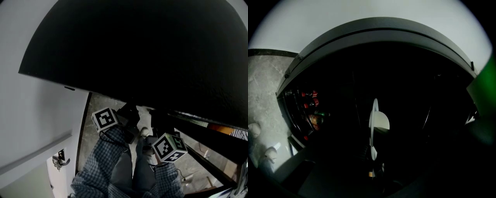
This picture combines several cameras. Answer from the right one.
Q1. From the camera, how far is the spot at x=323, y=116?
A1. It's roughly 11.5in from the lens.

